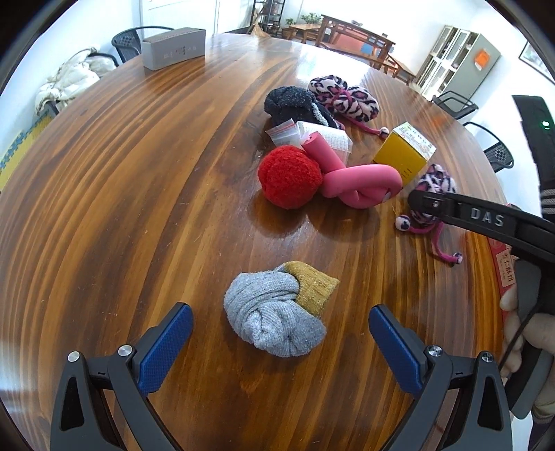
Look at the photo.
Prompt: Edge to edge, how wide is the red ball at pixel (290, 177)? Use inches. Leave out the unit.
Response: 1.5

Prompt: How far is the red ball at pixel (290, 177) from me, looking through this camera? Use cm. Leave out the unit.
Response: 12.0

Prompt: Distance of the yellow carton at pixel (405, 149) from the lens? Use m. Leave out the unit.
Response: 0.159

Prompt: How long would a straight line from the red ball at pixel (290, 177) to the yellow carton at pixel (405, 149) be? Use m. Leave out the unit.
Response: 0.126

